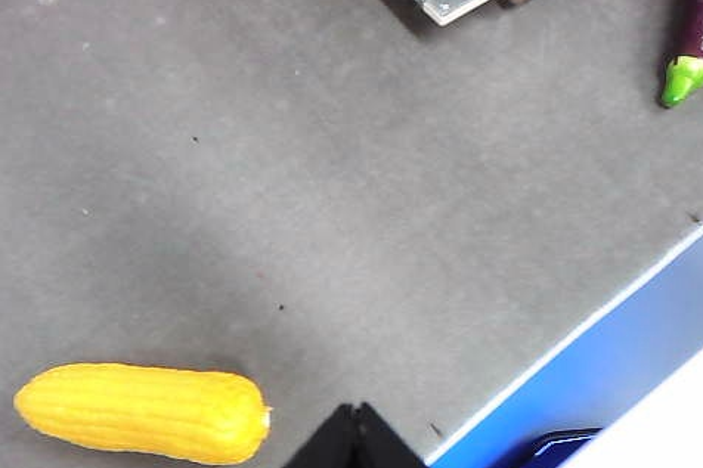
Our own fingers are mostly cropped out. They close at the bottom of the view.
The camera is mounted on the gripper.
how far is the yellow corn cob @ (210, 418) off the gripper centerline, left or right? I need it in centimetres. left: 7.2 centimetres
In the tool frame, what is the left/right and up/down move toward the purple eggplant? I need it in centimetres. right: 21.9 centimetres and up: 5.3 centimetres
From where this photo was taken, how far away is the yellow corn cob? I need it in centimetres. 33.3 centimetres
Moving forward 70 centimetres along where it's aimed, does the hand stay short of the purple eggplant? no
